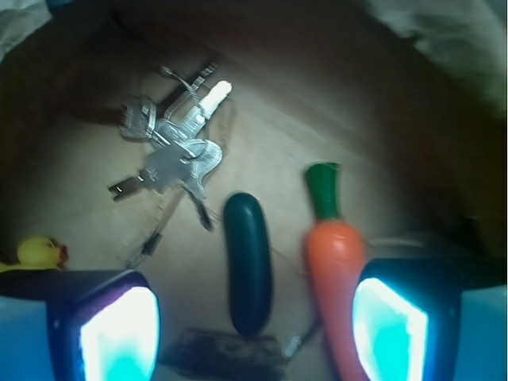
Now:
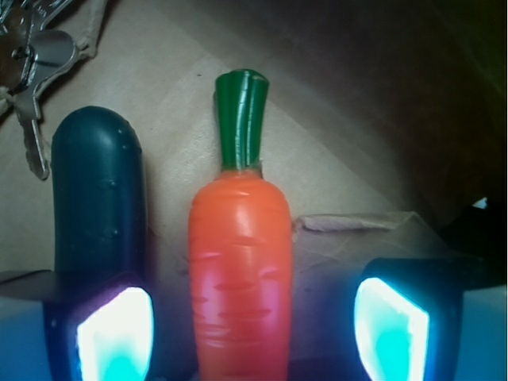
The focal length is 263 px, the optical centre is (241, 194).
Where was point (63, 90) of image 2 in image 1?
[214, 176]
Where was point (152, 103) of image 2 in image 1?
[267, 178]
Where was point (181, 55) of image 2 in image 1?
[279, 145]
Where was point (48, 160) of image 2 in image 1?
[213, 220]
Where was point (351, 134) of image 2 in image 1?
[389, 181]
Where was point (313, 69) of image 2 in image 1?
[362, 142]
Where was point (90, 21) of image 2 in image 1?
[222, 131]
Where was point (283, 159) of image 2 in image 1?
[348, 202]
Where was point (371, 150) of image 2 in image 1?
[403, 189]
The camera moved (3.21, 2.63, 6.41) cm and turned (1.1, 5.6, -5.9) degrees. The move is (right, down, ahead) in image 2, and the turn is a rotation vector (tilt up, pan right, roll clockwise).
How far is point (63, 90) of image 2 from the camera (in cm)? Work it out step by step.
Match in image 1: (214, 176)
Lens distortion: too large to triangulate
Depth by eye ~ 8.6 cm
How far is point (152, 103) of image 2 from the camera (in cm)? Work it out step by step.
Match in image 1: (267, 178)
Lens distortion: small
With the camera's turn undone = (267, 178) rotated by (-1.1, -5.6, 5.9) degrees = (242, 185)
Disparity in x = 242 - 152 = 90 px
Pixels from centre = 242 - 241 = 1 px
Depth = (focal length * move right - pixels from centre * move ahead) / disparity = (263 * 3.21 - 1 * 6.41) / 90 = (844.23 - 6.41) / 90 = 837.82 / 90 = 9.3 cm
